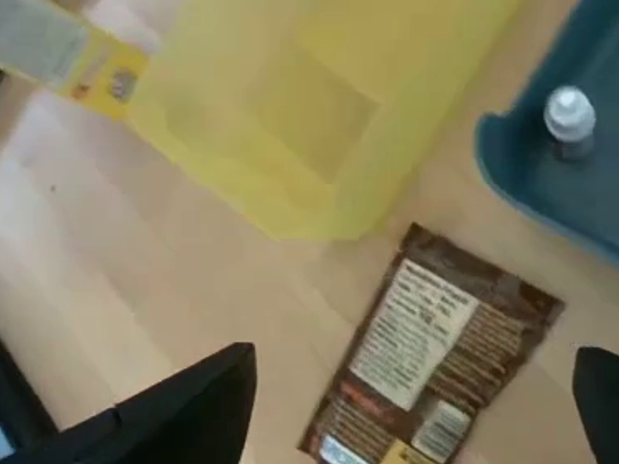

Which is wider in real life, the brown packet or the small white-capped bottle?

the brown packet

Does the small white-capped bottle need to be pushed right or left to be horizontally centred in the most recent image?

left

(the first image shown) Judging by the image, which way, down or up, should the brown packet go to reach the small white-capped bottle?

up

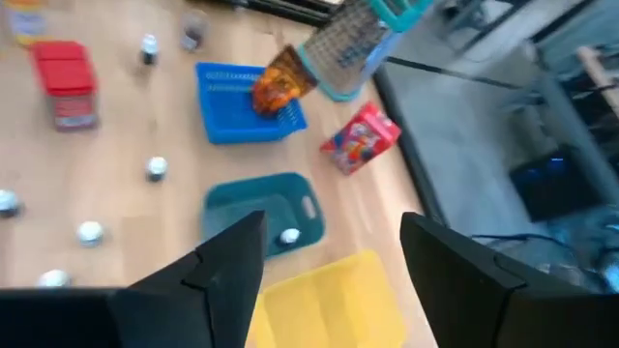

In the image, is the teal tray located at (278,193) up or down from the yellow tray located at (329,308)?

up

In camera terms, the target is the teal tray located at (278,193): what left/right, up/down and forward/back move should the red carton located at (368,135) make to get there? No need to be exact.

left: 0.14 meters, down: 0.09 meters and back: 0.01 meters

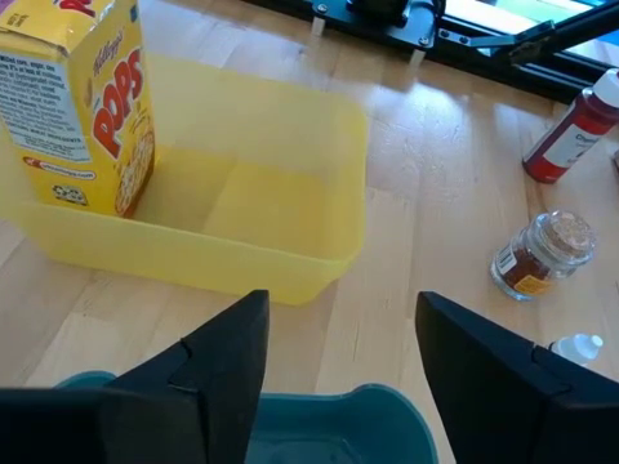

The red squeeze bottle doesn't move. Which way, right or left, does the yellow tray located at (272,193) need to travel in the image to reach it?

right

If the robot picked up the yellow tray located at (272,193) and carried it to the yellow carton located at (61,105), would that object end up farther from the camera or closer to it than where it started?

closer

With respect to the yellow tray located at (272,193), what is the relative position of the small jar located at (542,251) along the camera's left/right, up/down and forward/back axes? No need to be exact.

right: 0.17 meters, down: 0.04 meters and back: 0.04 meters

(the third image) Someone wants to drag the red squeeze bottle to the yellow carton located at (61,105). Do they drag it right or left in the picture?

left

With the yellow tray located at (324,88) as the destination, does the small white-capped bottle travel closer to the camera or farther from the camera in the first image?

farther

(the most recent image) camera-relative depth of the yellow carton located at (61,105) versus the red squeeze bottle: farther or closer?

closer

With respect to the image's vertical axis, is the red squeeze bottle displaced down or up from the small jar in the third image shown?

up

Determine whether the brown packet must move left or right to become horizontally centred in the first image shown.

left

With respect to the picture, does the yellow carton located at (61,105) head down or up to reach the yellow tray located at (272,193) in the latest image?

down

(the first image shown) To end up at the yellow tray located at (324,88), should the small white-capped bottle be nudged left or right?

left

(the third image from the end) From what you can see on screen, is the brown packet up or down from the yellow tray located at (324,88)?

down

